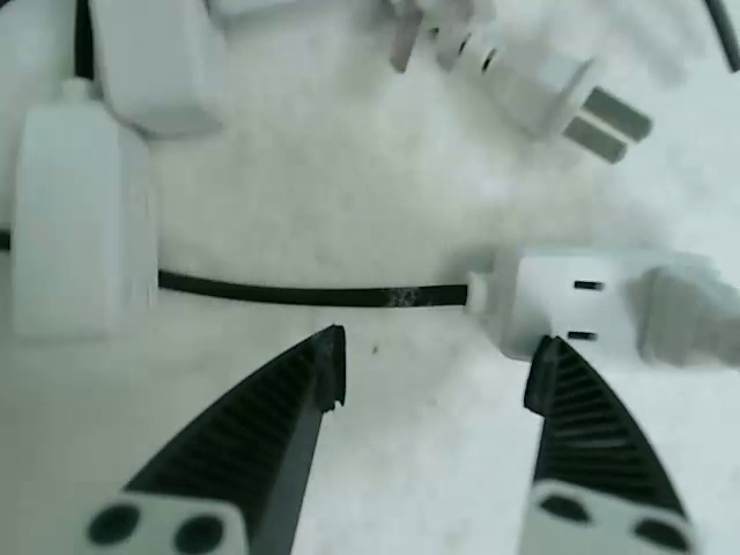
**Question:** what is distance of pixel column 393, row 103 to the camera
**Answer:** ~13.8 centimetres.

**Question:** Measure how far pixel column 383, row 468 and pixel column 205, row 183 are from each other.
**Answer:** ~9.2 centimetres.

**Question:** From the viewpoint of this shot, is pixel column 384, row 125 under 10 centimetres away? Yes or no?
**Answer:** No.

**Question:** distance from pixel column 513, row 530 to pixel column 600, row 162?
**Answer:** ~10.4 centimetres.

